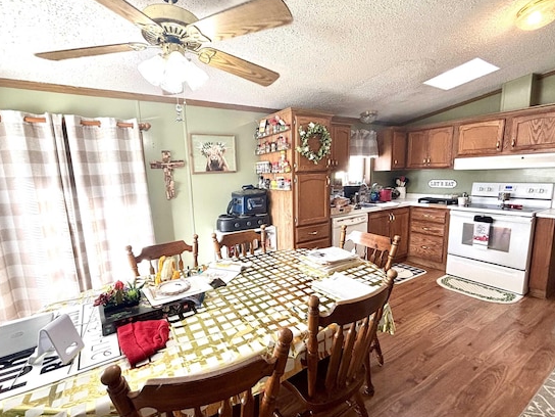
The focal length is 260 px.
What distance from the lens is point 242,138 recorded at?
323cm

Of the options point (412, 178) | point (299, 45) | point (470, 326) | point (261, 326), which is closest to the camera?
point (261, 326)

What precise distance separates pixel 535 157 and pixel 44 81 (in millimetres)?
4982

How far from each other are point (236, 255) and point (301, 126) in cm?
160

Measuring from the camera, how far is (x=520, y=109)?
3130 millimetres

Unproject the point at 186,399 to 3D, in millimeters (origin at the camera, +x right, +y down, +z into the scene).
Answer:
(-225, 465, 603)

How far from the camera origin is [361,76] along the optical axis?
2.67m

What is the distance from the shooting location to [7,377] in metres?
0.79

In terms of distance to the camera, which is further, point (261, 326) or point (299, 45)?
point (299, 45)

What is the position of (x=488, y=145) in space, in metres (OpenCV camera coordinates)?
(2.67, -0.79, 3.41)

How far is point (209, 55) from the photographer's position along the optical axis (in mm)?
1324

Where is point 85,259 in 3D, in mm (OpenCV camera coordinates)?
(-1798, 472, 2293)

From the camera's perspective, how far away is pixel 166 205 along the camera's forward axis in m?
2.79

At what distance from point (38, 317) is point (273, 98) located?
2780 millimetres

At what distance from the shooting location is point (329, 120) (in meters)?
3.09

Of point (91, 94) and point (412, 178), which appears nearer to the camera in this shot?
point (91, 94)

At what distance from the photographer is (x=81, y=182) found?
7.23 feet

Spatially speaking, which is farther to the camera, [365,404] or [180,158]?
[180,158]

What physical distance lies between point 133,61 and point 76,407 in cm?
218

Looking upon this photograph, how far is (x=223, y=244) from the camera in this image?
2043 mm

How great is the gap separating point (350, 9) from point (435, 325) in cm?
264

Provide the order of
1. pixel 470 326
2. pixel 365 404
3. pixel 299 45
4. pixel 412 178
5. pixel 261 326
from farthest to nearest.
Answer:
1. pixel 412 178
2. pixel 470 326
3. pixel 299 45
4. pixel 365 404
5. pixel 261 326

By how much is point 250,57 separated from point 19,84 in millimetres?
1877
